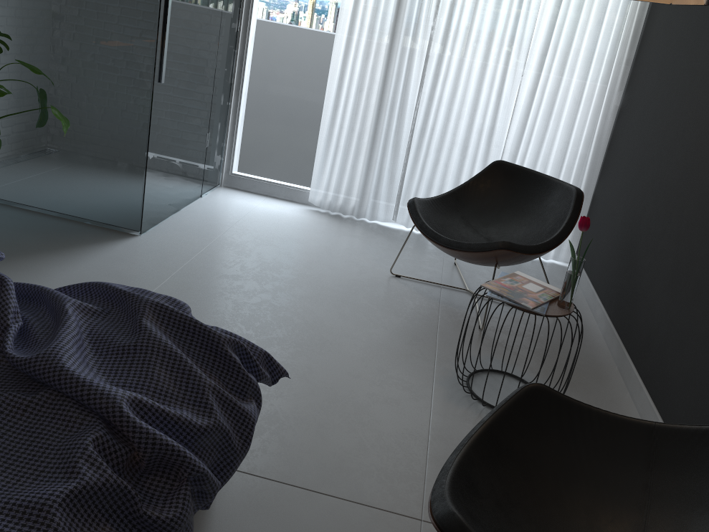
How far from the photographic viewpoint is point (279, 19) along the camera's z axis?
13.5 ft

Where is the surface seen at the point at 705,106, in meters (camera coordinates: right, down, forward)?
(1.46, -0.66, 2.59)

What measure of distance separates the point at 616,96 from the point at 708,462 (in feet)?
9.31

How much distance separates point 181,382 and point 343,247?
2546mm

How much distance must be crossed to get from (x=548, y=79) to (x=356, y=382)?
8.03 ft

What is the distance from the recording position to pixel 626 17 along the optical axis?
365cm

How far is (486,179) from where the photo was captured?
3.65 m

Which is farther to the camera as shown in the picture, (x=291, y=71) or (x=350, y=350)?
(x=291, y=71)

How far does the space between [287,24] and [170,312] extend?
3204 millimetres

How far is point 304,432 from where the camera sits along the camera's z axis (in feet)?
7.08

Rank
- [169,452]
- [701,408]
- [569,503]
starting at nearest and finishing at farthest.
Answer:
[169,452]
[569,503]
[701,408]

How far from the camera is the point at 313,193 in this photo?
4388 millimetres

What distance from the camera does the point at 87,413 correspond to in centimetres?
114

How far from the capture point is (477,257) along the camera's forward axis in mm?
3050

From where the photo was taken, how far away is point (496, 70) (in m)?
3.89

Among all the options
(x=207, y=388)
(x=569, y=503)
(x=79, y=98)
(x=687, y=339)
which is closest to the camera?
(x=207, y=388)

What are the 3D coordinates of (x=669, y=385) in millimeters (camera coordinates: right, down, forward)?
(1195, 450, 2445)

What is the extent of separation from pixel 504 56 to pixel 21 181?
2925 millimetres

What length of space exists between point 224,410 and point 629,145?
3.00m

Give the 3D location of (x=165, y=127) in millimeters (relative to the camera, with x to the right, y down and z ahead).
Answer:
(-1028, -755, 3404)

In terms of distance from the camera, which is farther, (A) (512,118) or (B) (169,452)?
(A) (512,118)

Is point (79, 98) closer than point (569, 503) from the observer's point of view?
No

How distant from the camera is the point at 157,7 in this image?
3.00m
